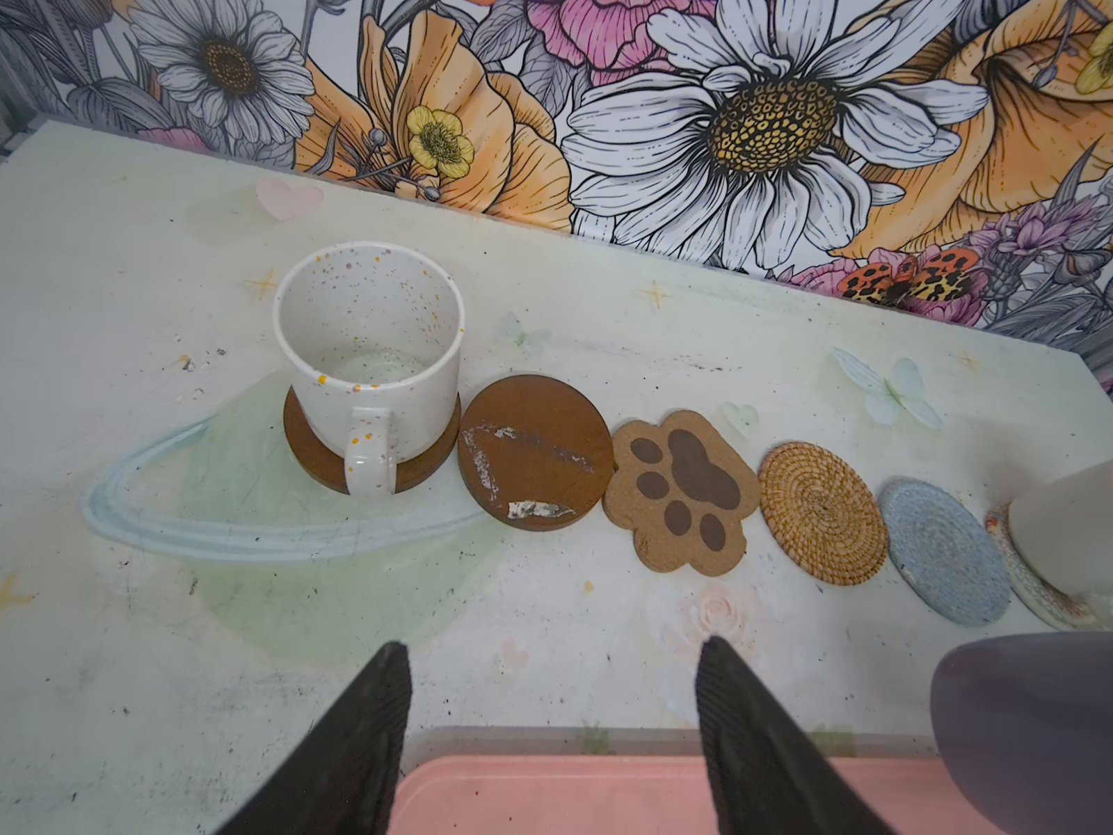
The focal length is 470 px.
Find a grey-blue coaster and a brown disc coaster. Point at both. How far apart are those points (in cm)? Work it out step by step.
Grey-blue coaster: at (946, 558), depth ≈ 36.7 cm
Brown disc coaster: at (533, 442), depth ≈ 32.3 cm
Offset across the image ≈ 33.3 cm
Depth offset = 36.7 − 32.3 = 4.4 cm
Distance = √(offset across the image² + depth offset²) = √(33.3² + 4.4²) = 33.6 cm
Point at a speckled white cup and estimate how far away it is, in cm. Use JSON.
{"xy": [366, 308], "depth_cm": 28.0}
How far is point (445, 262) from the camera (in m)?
0.404
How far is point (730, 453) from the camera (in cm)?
36.8
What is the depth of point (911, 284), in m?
0.545
